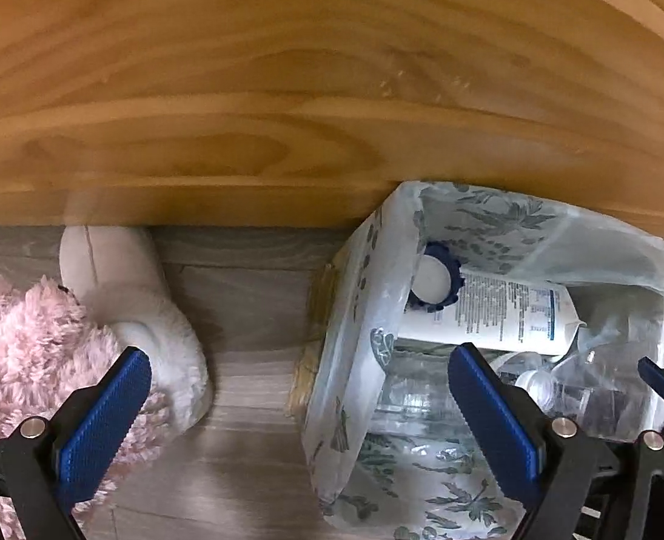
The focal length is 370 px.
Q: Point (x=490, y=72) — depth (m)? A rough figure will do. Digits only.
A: 0.10
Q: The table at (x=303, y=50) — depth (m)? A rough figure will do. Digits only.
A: 0.09
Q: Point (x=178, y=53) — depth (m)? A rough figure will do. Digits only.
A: 0.09
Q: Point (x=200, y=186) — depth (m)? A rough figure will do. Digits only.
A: 0.21
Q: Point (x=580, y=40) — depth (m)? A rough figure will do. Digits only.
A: 0.08
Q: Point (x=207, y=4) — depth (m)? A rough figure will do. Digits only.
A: 0.07
